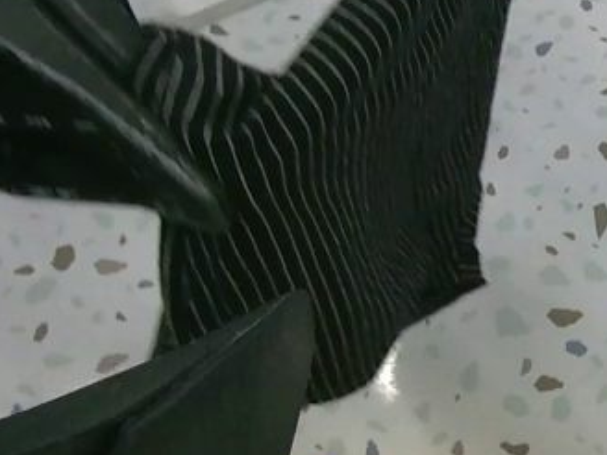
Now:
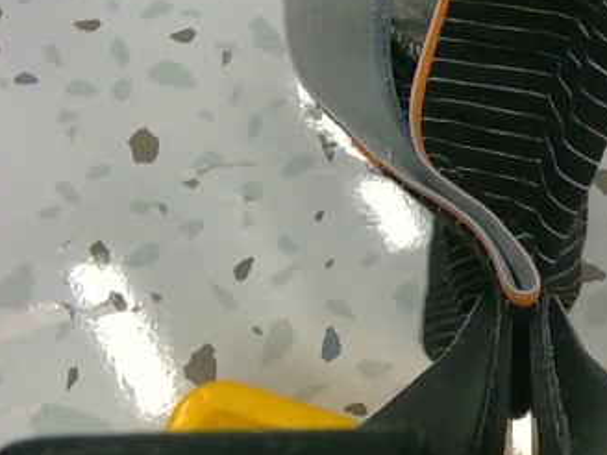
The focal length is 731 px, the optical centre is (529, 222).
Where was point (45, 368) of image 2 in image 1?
out of view
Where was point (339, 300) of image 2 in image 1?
[375, 420]
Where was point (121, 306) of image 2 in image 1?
hidden
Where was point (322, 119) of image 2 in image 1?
hidden
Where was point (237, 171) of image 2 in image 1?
hidden
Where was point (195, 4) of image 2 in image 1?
hidden
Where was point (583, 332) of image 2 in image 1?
[551, 426]
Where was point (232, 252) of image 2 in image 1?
hidden
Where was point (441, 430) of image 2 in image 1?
on the gripper
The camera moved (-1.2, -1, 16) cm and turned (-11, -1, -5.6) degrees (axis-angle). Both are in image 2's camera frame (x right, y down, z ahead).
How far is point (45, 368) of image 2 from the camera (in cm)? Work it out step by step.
In image 1: out of view, so can't triangulate
Estimated depth ~ 32.5 cm
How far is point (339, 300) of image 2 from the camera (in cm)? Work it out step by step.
In image 1: (375, 420)
Lens distortion: small
Without the rotation = (375, 420) rotated by (11, 1, 5.6) degrees = (382, 260)
Disparity in x = 382 - 339 = 43 px
Pixels from centre = 382 - 529 = -147 px
Depth = (focal length * move right - pixels from centre * move ahead) / disparity = (731 * (-1.2) - (-147) * 16) / 43 = (-877.2 - (-2352)) / 43 = 1474.8 / 43 = 34.3 cm
